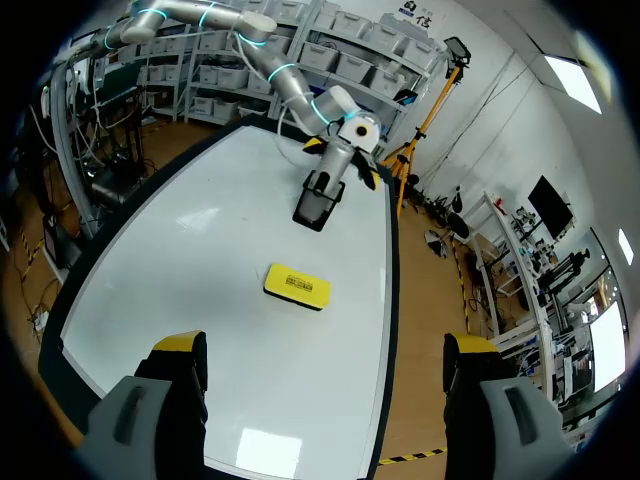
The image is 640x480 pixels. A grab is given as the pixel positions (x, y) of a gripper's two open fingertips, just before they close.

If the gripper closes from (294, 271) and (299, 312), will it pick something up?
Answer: Yes

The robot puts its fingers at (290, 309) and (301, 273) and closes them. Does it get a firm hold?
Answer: Yes

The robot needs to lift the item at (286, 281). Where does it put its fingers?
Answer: [[292, 314], [308, 272]]

